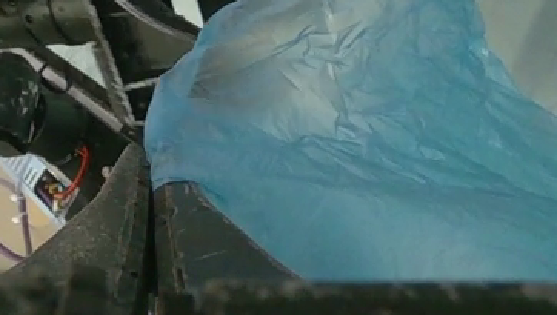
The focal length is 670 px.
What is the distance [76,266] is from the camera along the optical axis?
78mm

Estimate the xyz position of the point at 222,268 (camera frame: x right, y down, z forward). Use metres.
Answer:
(-0.007, 0.013, 0.082)

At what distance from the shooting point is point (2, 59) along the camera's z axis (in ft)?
1.858

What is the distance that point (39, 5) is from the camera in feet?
1.172

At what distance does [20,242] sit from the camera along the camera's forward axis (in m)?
0.706

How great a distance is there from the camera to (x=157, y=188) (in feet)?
0.362

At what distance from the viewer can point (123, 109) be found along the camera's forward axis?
1.114ft

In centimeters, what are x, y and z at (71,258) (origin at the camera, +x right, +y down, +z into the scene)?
(-2.6, 1.3, 8.1)

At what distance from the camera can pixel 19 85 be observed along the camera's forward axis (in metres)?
0.574

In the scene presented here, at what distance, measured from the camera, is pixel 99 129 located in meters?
0.660

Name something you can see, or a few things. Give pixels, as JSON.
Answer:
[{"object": "bag", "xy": [419, 166]}]
